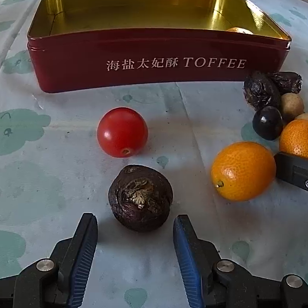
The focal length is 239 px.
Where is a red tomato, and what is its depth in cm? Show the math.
Pixel: (121, 131)
Edges: (96, 132), (148, 132)
Size in pixels = 148 - 96 = 52 px
True size: about 3.0 cm
Distance = focal length * true size / size in pixels = 239 * 3.0 / 52 = 13.8 cm
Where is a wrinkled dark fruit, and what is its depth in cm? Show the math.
Pixel: (140, 198)
Edges: (126, 228), (154, 169)
Size in pixels = sqrt((154 - 126)^2 + (228 - 169)^2) = 65 px
True size: about 3.4 cm
Distance = focal length * true size / size in pixels = 239 * 3.4 / 65 = 12.5 cm
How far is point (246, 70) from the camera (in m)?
0.191
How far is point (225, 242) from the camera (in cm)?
12.4
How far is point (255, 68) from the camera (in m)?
0.188
